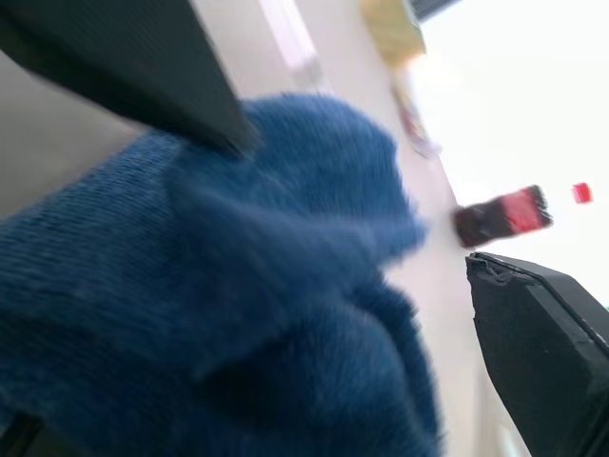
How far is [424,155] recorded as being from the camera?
0.521 metres

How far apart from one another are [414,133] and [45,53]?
46.1cm

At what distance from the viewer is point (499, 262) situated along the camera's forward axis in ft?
0.274

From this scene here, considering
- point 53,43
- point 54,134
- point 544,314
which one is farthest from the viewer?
point 54,134

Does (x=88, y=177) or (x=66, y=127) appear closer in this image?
(x=88, y=177)

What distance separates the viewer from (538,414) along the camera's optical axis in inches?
2.60

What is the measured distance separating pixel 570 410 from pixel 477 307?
0.116ft

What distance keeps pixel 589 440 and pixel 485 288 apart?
0.035 m

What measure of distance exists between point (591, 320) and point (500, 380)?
0.085 ft

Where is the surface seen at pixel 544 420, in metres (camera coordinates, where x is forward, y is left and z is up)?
(0.064, -0.042, -0.033)

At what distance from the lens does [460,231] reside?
0.506m

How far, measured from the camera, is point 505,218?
47.5cm

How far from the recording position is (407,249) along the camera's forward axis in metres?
0.081

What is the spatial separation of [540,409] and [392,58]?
1.591 ft

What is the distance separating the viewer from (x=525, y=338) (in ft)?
0.232

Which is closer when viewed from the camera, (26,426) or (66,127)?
(26,426)

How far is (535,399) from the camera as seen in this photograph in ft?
0.220

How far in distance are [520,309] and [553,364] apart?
0.041 feet

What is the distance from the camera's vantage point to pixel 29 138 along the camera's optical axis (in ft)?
0.291

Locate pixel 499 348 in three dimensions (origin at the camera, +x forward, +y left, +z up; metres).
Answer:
(0.081, -0.043, -0.026)

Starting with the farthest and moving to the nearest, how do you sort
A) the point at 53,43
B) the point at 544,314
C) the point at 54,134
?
the point at 54,134
the point at 544,314
the point at 53,43

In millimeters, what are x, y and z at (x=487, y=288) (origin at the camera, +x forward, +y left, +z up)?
(87, -43, -14)

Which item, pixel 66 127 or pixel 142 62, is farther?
pixel 66 127
